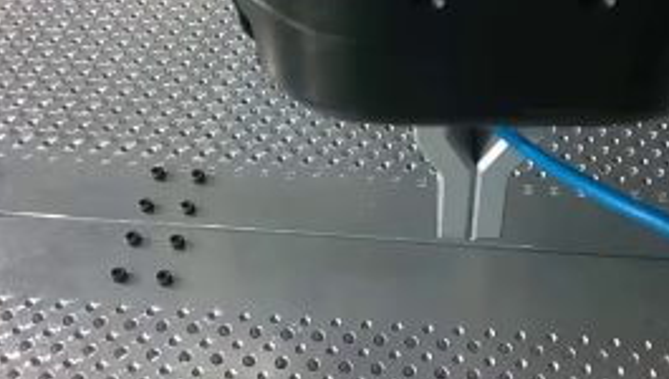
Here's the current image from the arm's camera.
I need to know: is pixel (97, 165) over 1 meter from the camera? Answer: No.
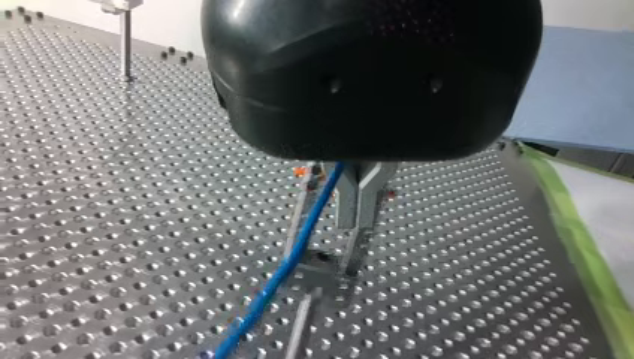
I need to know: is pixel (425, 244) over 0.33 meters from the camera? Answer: Yes.
